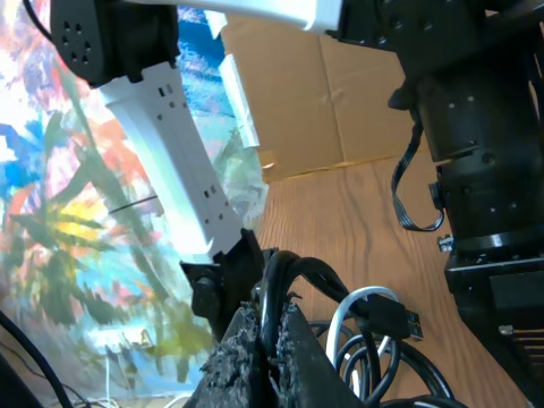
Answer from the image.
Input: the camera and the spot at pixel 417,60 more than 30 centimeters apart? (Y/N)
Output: N
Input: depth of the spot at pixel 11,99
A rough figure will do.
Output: 97 centimeters
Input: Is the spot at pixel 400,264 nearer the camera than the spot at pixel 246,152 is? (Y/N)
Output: Y
